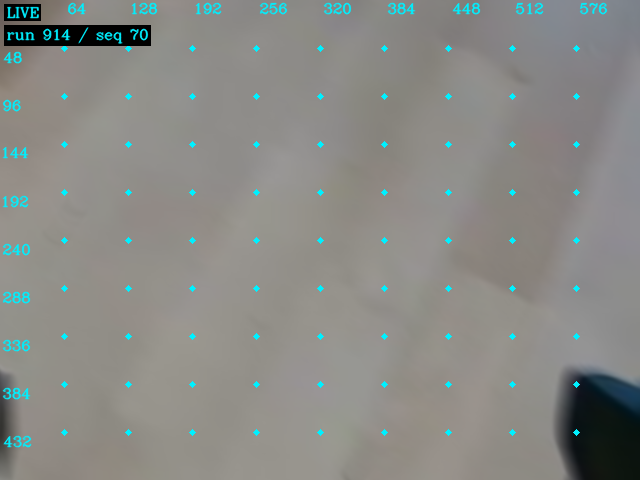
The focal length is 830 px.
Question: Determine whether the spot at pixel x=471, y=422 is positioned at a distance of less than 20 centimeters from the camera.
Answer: nope

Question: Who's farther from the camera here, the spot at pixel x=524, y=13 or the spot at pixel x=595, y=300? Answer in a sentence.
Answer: Of the spot at pixel x=524, y=13 and the spot at pixel x=595, y=300, the one farther from the camera is the spot at pixel x=524, y=13.

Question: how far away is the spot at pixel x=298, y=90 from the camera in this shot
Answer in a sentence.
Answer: The spot at pixel x=298, y=90 lies at roughly 43.0 centimeters from the camera.

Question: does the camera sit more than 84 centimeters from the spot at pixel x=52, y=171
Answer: nope

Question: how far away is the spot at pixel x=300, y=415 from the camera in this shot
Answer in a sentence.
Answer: The distance between the lens and the spot at pixel x=300, y=415 is 34.0 centimeters.

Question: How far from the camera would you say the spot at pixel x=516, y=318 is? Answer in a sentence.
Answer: The range from the camera to the spot at pixel x=516, y=318 is 37.7 centimeters.

